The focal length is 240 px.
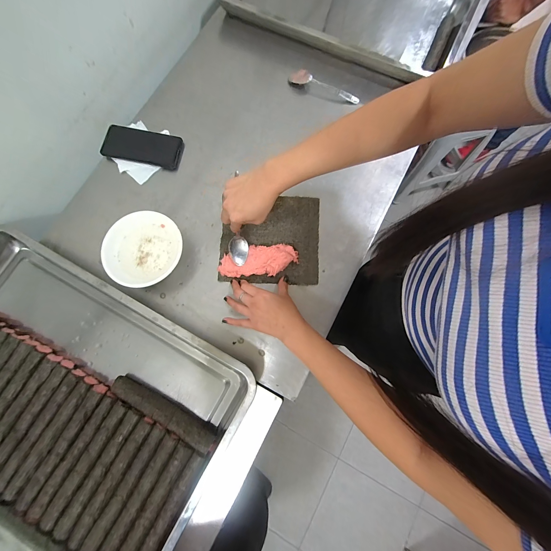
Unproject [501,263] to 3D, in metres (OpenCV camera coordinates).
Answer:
(0.141, -0.008, 0.152)

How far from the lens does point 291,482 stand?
108.3cm

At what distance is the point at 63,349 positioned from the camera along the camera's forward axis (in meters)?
0.463

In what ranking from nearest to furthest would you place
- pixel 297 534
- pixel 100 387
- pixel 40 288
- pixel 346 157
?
pixel 346 157 → pixel 100 387 → pixel 40 288 → pixel 297 534

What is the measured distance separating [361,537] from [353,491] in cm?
16.3

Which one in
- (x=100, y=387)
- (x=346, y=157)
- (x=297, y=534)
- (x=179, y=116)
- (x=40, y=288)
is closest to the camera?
(x=346, y=157)

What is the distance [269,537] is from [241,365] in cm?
111.0

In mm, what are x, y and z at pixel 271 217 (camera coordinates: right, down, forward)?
(-8, -119, 503)

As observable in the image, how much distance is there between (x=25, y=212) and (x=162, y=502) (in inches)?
24.34

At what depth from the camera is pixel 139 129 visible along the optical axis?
54.3 cm

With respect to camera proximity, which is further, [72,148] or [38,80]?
[72,148]

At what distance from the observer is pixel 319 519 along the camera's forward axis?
104.8cm

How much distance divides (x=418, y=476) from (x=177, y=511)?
0.355 metres

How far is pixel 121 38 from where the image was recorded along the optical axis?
0.505 meters

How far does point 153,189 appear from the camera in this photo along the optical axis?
0.522 meters

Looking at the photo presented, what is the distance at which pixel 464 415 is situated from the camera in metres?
0.162

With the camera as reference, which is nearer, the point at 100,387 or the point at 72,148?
the point at 100,387

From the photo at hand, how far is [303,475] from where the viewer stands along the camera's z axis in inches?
43.15

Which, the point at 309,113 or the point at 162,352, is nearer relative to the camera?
the point at 162,352

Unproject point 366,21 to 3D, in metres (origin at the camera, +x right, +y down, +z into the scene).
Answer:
(0.262, -0.735, 0.705)

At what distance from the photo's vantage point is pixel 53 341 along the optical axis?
46.9 cm

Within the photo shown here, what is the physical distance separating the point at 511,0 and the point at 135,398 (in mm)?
1589

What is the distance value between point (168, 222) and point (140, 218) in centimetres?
5.9
